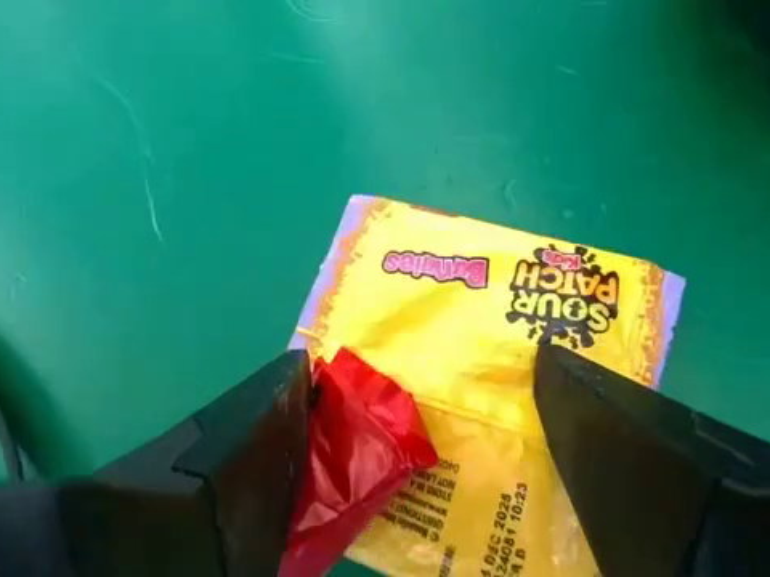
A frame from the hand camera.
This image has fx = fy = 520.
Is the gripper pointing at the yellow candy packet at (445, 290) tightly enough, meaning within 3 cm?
yes
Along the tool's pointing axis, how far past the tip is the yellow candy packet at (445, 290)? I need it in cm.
0.9 cm
